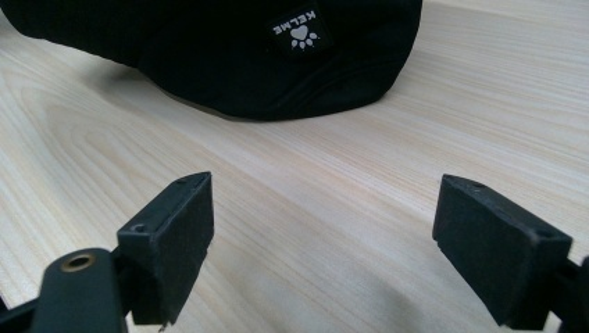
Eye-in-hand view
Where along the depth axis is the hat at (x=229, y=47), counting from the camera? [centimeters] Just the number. 18.1
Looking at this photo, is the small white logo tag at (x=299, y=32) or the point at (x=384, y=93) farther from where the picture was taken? point at (x=384, y=93)
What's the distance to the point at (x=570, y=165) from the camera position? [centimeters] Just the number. 16.3
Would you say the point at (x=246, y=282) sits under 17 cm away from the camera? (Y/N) Y
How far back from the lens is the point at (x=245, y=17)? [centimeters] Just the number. 16.7
